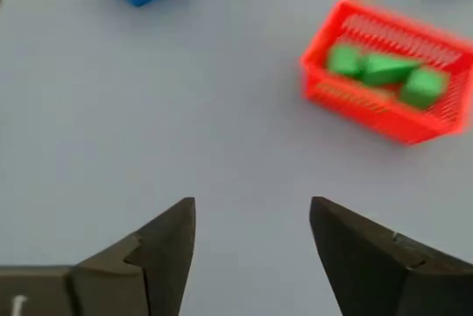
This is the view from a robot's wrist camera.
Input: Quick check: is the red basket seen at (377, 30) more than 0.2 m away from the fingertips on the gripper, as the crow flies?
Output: yes
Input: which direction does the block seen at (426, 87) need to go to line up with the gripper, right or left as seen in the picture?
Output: left
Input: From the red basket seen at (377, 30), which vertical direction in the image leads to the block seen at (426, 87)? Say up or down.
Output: down
